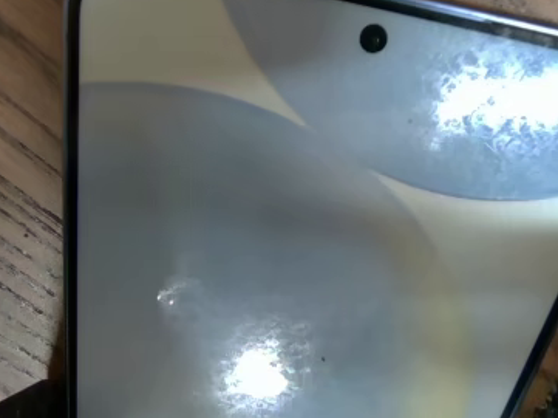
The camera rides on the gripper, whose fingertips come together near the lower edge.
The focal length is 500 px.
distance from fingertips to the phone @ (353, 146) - 5.1 cm.
